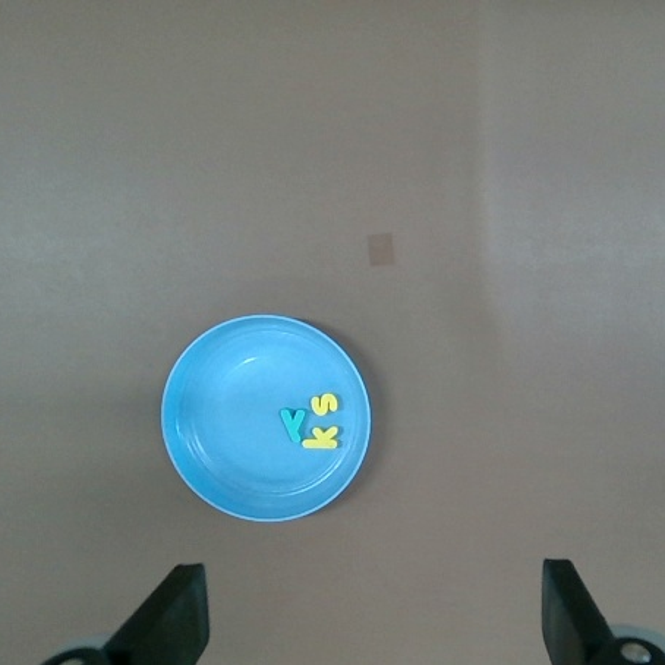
[INFO] the blue plate @ 259,388 - width: 0.197m
[INFO] camera-to-blue plate @ 259,388 distance: 0.554m
